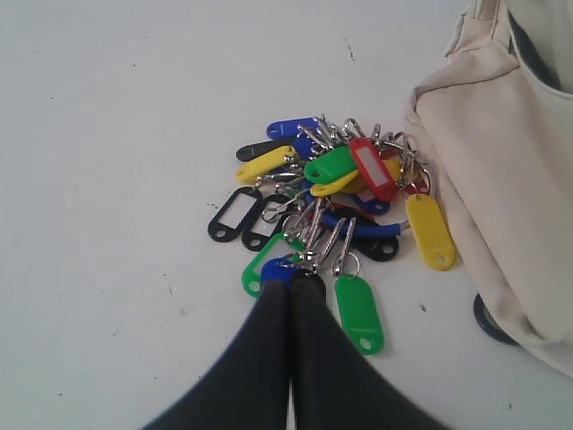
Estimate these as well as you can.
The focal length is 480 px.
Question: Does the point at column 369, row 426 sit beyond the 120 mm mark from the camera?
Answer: No

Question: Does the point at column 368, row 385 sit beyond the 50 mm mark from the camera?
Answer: Yes

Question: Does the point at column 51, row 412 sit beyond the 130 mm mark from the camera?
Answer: Yes

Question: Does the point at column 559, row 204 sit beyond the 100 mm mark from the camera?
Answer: Yes

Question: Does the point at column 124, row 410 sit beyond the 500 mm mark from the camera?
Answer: No

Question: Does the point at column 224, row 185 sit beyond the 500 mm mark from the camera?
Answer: No

